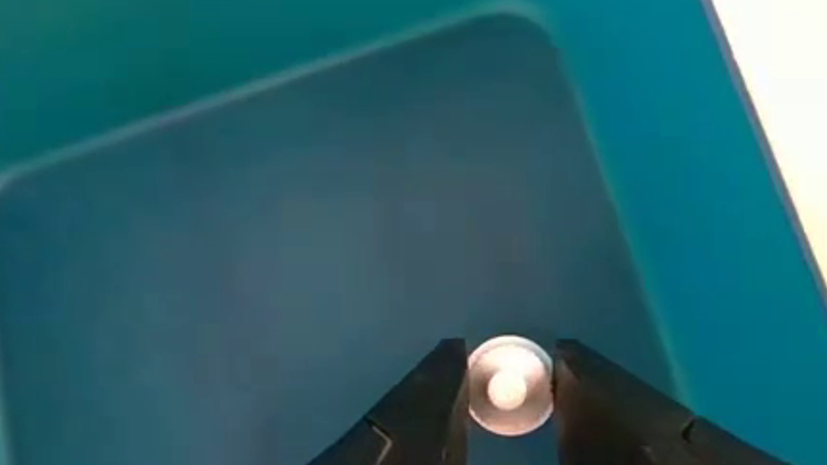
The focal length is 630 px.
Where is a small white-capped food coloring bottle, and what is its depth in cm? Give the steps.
Location: (510, 385)
Endpoints: (509, 335), (509, 435)
Size in pixels = 435 − 335 = 100 px
True size ≈ 1.7 cm
Distance from the camera = focal length × true size ÷ size in pixels = 630 × 1.7 ÷ 100 = 10.7 cm
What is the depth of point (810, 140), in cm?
14.4
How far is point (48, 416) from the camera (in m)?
0.159
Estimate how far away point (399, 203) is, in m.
0.155
